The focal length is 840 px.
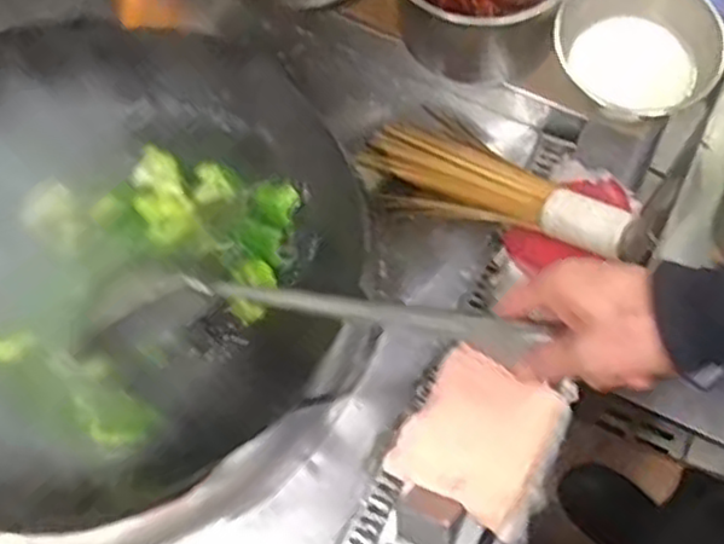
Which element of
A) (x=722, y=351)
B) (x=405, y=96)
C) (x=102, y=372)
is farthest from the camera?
(x=405, y=96)

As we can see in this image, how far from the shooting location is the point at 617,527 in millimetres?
1403

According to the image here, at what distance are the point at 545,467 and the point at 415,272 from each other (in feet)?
0.794

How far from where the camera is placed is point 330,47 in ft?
3.218

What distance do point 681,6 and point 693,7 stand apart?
0.013m

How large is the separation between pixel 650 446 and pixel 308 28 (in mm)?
955

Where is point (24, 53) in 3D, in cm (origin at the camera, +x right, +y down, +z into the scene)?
(-29.4, -19.4, 79.4)

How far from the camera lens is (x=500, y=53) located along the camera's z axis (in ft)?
2.819

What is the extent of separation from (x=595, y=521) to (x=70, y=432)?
3.173 ft

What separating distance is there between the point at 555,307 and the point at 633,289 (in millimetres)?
56

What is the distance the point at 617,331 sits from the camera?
485 mm

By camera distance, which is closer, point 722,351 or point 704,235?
point 722,351

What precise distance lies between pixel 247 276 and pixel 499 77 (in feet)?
1.118

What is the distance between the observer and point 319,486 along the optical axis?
0.843 metres

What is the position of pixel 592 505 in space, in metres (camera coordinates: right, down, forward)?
(0.399, 0.403, 1.420)

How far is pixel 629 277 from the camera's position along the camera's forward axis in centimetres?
49.3

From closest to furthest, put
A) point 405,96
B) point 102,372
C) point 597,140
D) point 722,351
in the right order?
point 722,351, point 102,372, point 597,140, point 405,96

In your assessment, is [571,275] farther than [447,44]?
No

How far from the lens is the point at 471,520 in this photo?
0.723 meters

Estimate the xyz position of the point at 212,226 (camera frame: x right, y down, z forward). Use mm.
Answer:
(-135, -42, 808)

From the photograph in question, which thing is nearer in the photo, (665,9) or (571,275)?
(571,275)

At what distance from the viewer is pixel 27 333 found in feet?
2.586

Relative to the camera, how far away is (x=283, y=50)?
97.8cm
